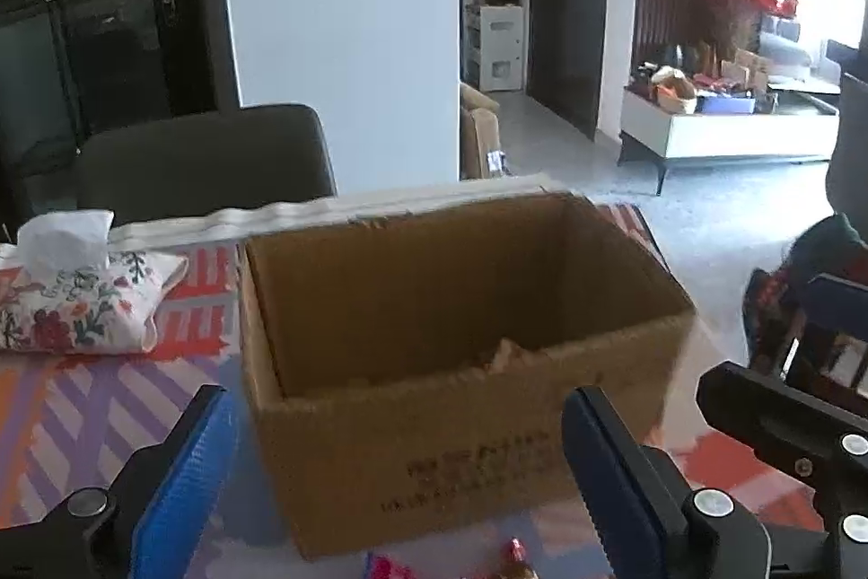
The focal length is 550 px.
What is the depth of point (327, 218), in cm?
66.7
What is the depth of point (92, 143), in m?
0.685
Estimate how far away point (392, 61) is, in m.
1.395
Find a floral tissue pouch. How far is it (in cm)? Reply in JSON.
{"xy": [89, 311], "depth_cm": 43.5}
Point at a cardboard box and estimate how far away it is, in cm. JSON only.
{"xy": [372, 327], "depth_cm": 39.0}
